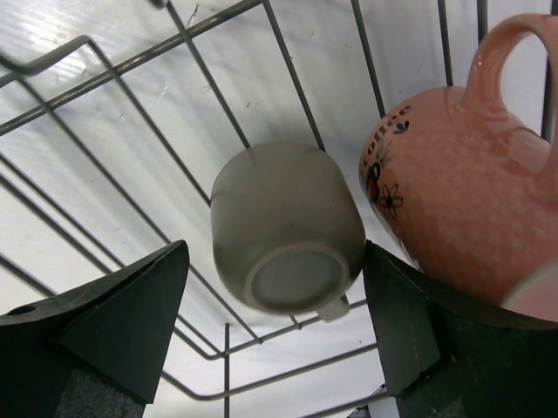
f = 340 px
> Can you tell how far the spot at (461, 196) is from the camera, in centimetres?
About 10.3 cm.
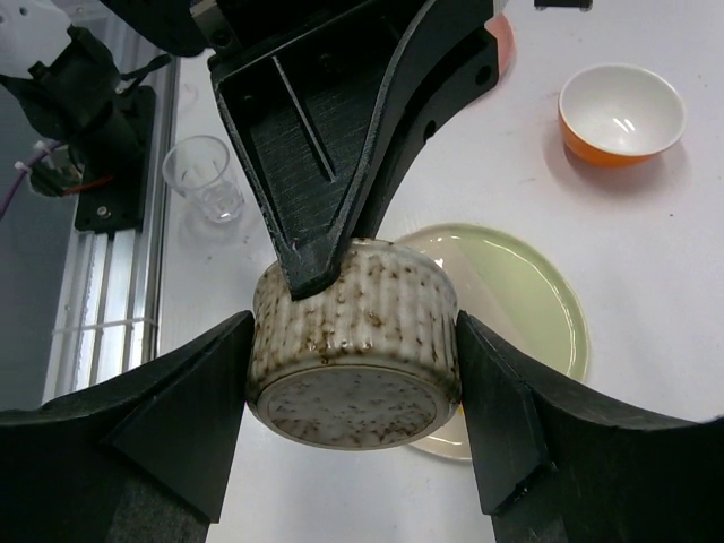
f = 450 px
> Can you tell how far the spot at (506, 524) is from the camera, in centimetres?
About 9.6 cm.
